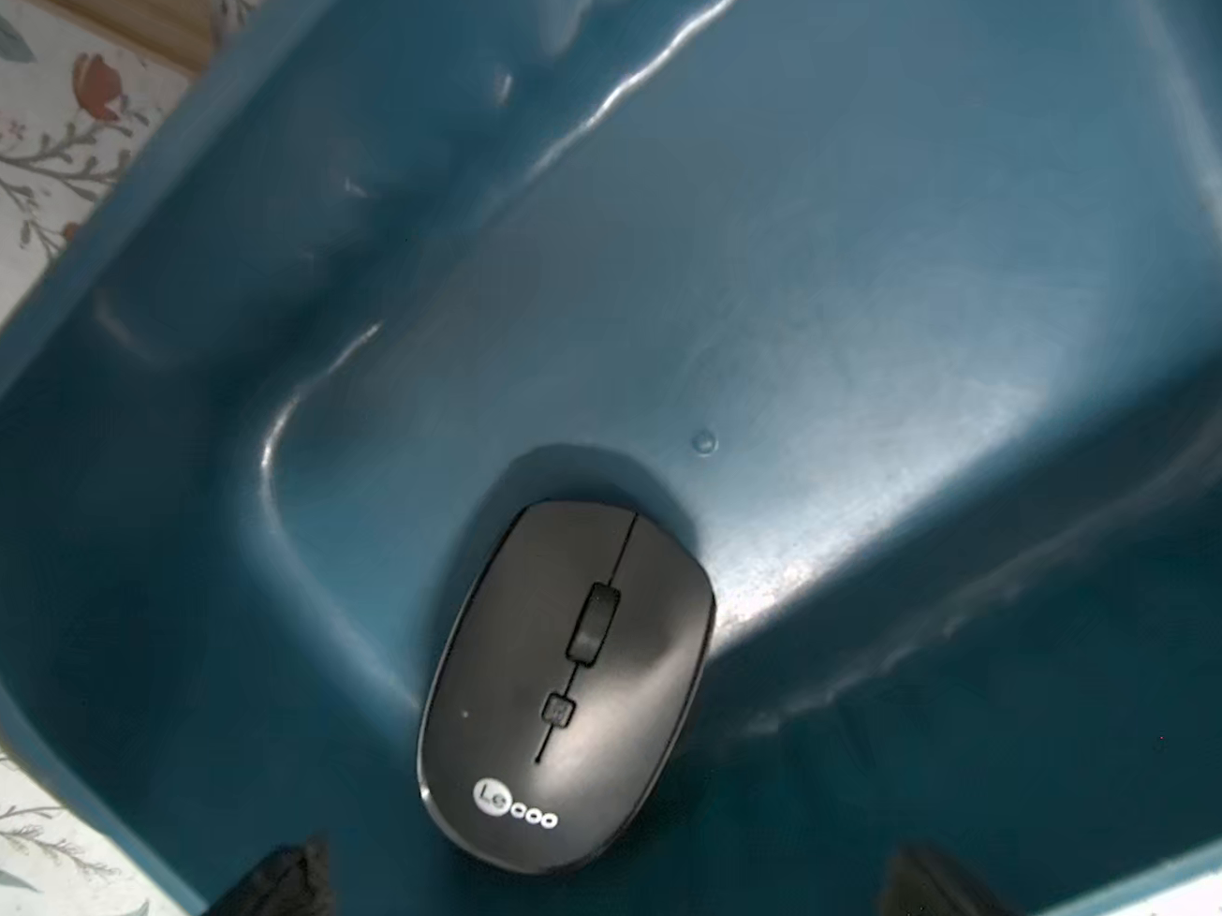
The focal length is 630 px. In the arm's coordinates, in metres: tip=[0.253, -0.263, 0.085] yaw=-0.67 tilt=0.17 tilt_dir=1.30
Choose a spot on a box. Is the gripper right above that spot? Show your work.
Box: at (964, 250)
Spot straight below the gripper: (610, 702)
Offset right in the image ≈ 0.070 m
Offset up in the image ≈ 0.085 m
Image right, in the arm's axes = (cos(yaw), sin(yaw)) = (cos(-0.67), sin(-0.67)) = (0.784, -0.621)
Image up, in the arm's axes = (-sin(yaw), cos(yaw)) = (0.621, 0.784)
Move = offset right × image right + offset up × image up = 0.070 × (0.784, -0.621) + 0.085 × (0.621, 0.784) = (0.108, 0.023) m
New position = tip + move = (0.253, -0.263) + (0.108, 0.023) = (0.361, -0.240) m
Distance to move = √(0.108² + 0.023²) = 0.110 m
Lined up (within 0.02 m)? 0.110 ≥ 0.02, so no
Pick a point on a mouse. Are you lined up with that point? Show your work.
Mouse: at (565, 687)
Spot straight below the gripper: (610, 702)
Offset right in the image ≈ -0.010 m
Offset up in the image ≈ 0.003 m
Image right, in the arm's axes = (cos(yaw), sin(yaw)) = (cos(-0.67), sin(-0.67)) = (0.784, -0.621)
Image up, in the arm's axes = (-sin(yaw), cos(yaw)) = (0.621, 0.784)
Move = offset right × image right + offset up × image up = -0.010 × (0.784, -0.621) + 0.003 × (0.621, 0.784) = (-0.006, 0.009) m
New position = tip + move = (0.253, -0.263) + (-0.006, 0.009) = (0.247, -0.254) m
Distance to move = √((-0.006)² + 0.009²) = 0.011 m
Lined up (within 0.02 m)? 0.011 < 0.02, so yes
